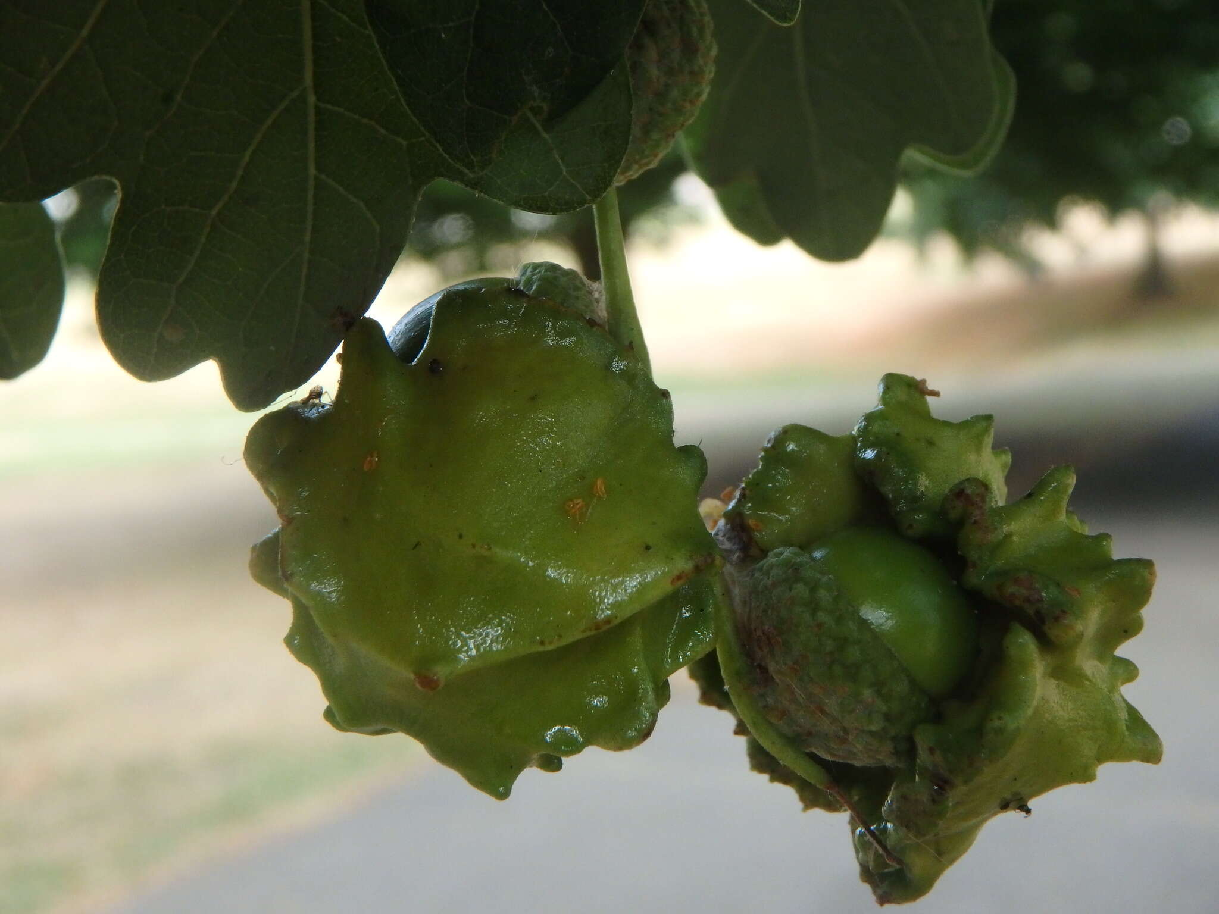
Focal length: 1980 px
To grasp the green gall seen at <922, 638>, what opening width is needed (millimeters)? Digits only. 21
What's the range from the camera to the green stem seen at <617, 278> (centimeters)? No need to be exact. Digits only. 10
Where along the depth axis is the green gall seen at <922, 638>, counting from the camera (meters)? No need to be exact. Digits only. 0.10
